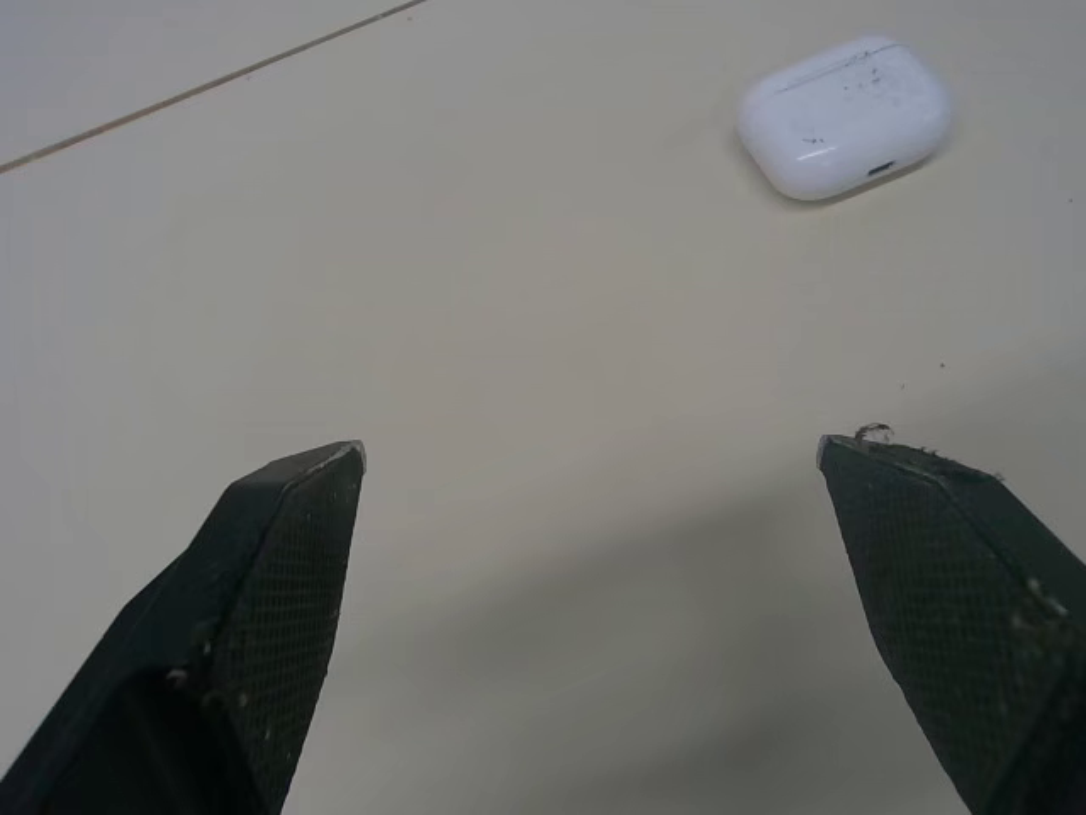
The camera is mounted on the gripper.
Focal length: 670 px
Estimate the camera's range to the case.
A. 7.9 centimetres
B. 17.2 centimetres
B.

How wide is the case from the gripper's point of view?
A. 10.4 centimetres
B. 5.1 centimetres
B.

